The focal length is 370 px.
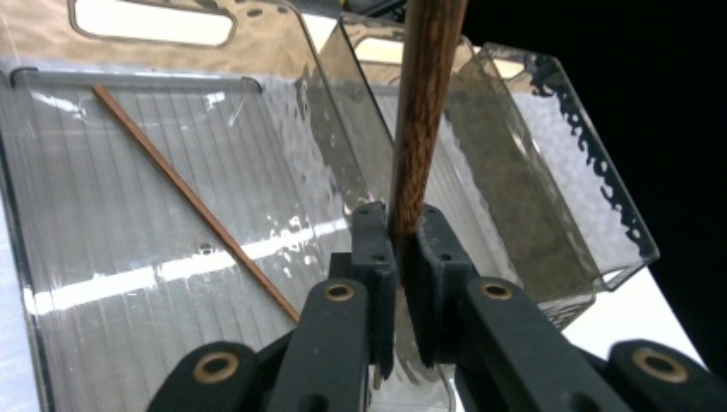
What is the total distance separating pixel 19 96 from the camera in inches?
8.02

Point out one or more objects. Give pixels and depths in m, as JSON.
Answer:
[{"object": "chopstick", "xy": [420, 110], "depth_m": 0.066}]

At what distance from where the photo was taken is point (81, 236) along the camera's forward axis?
0.194 m

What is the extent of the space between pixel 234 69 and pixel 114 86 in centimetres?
7.9

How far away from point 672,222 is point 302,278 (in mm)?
1028

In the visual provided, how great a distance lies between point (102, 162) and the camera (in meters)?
0.213

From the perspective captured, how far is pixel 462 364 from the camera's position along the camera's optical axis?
7.6 cm

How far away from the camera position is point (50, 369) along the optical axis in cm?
16.8

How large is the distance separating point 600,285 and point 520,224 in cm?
8.3

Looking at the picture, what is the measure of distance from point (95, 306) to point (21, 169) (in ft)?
0.267

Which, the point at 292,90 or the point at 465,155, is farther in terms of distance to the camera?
the point at 465,155

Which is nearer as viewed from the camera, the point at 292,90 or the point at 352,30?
the point at 292,90

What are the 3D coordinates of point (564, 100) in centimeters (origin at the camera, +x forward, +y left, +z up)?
(45.8, -25.0, 13.1)

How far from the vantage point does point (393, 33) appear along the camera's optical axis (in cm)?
30.6

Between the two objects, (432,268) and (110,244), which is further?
(110,244)

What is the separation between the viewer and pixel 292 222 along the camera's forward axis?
0.862ft

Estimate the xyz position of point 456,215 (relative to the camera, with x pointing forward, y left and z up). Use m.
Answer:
(0.364, -0.091, -0.009)

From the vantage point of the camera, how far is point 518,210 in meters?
0.352
